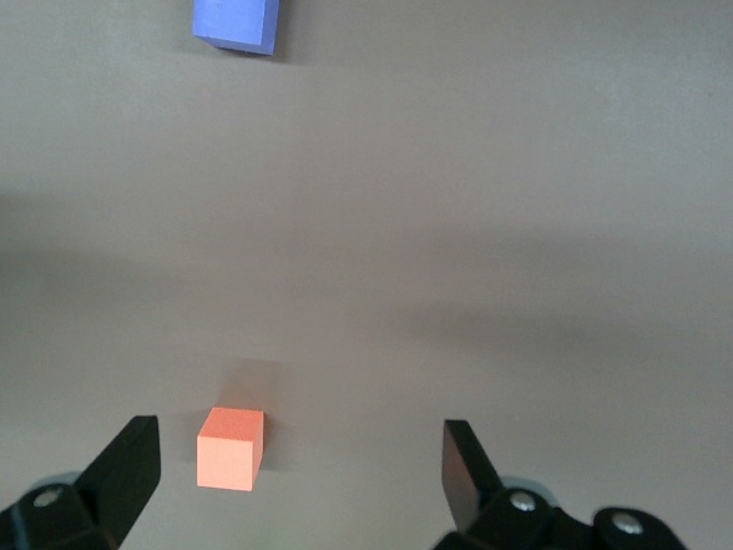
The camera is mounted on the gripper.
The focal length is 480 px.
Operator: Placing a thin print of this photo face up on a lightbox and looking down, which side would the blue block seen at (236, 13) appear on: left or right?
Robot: left
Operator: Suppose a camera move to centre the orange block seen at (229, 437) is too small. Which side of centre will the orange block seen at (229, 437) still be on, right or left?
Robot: left
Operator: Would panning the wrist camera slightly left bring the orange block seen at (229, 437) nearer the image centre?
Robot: yes
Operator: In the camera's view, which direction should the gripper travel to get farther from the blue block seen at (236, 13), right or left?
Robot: right
